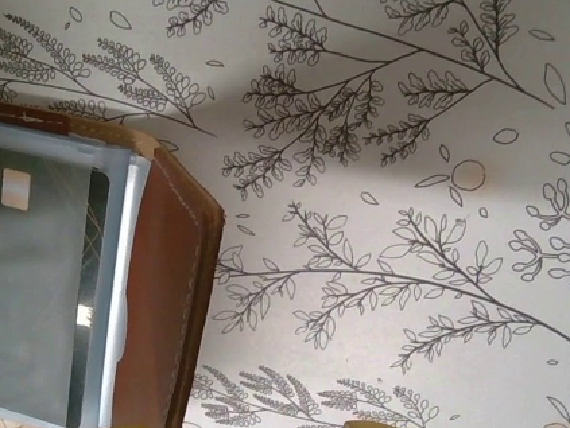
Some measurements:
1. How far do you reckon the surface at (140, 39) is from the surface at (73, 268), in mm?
Straight line: 69 millimetres.
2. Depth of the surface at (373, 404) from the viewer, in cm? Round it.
17 centimetres from the camera.
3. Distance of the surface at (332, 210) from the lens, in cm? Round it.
It's roughly 16 centimetres from the lens.
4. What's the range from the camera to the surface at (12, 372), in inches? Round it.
It's about 6 inches away.
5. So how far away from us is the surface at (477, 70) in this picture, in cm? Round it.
Roughly 15 centimetres.
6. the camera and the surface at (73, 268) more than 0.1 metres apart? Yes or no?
Yes
